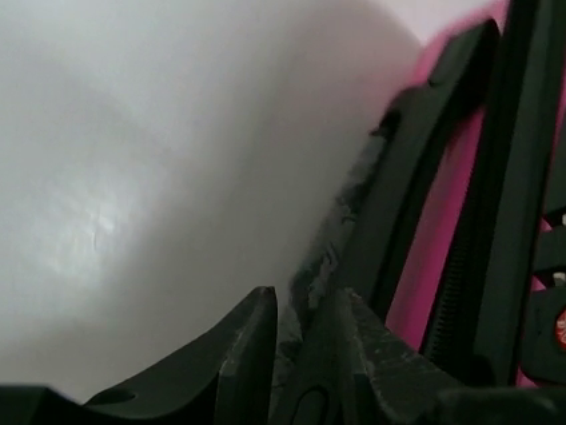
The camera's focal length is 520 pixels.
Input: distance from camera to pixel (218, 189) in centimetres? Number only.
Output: 23.2
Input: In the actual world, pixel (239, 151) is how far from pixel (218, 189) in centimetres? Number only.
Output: 2.2
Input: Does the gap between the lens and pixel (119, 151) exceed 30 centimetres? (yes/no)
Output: no
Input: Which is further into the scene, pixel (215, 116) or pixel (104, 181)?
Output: pixel (215, 116)
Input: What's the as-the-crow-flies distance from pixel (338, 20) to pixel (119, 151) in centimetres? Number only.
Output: 15.3
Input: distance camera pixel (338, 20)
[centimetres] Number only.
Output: 29.6
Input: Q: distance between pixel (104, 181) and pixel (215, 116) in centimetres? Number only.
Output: 5.9
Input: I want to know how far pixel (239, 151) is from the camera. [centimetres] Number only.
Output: 24.3
